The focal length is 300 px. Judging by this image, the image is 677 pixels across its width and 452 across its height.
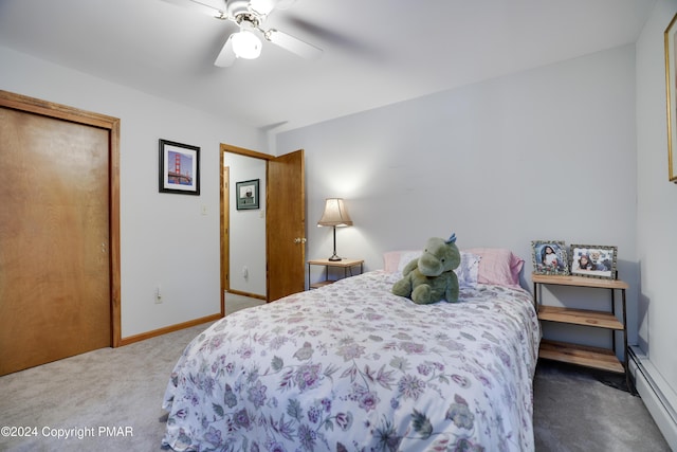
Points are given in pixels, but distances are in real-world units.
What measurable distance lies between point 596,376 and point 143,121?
4.21 meters

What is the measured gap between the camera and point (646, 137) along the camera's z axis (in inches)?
76.2

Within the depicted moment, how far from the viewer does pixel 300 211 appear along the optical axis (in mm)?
3580

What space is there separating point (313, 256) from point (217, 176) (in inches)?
58.2

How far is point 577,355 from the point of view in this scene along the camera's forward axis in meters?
2.08

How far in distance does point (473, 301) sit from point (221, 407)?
57.0 inches

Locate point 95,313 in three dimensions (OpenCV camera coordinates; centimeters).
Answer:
(-208, 75, 261)

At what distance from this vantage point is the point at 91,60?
7.53 feet

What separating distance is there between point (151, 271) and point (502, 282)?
3073mm

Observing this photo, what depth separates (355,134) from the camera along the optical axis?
343cm

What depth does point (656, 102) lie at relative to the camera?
179cm

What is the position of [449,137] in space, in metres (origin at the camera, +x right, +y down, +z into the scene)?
(1.03, -0.83, 2.84)

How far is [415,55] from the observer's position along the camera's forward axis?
2.25 meters

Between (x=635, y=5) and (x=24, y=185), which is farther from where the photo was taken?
(x=24, y=185)

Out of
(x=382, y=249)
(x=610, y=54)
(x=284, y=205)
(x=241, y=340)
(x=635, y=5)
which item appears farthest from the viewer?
(x=284, y=205)

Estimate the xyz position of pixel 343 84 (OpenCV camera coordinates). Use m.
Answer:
(0.04, -1.26, 2.70)

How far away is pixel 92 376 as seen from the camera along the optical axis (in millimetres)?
2146

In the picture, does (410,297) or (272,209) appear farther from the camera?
(272,209)

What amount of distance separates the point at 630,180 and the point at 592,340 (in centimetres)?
119

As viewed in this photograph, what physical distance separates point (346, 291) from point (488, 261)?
1169mm

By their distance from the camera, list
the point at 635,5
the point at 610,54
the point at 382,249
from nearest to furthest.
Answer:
the point at 635,5, the point at 610,54, the point at 382,249

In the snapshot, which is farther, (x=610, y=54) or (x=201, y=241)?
(x=201, y=241)

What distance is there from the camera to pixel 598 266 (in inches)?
83.4
